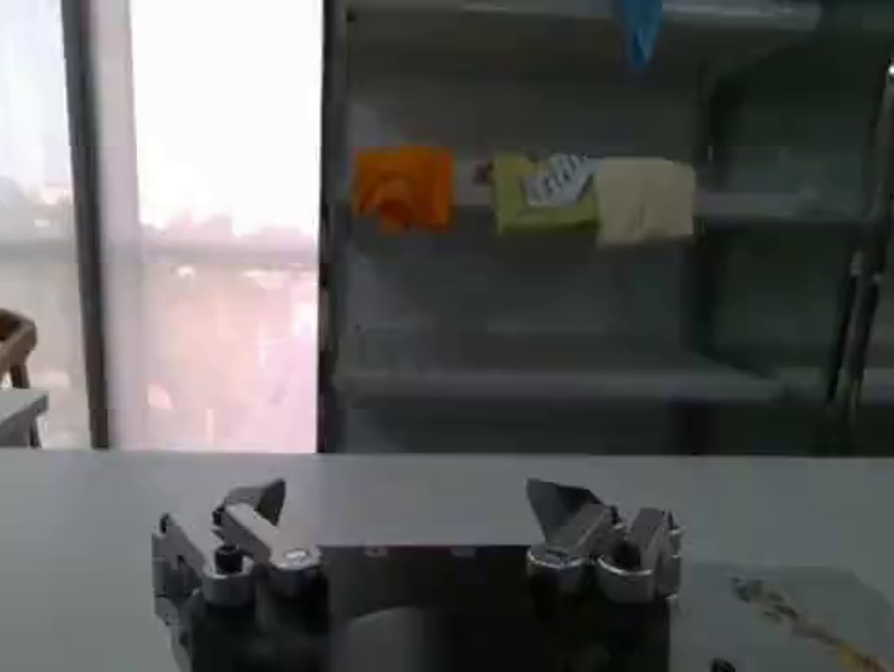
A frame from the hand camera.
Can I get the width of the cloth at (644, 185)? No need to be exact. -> 0.19 m.
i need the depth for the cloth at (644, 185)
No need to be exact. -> 1.12 m.
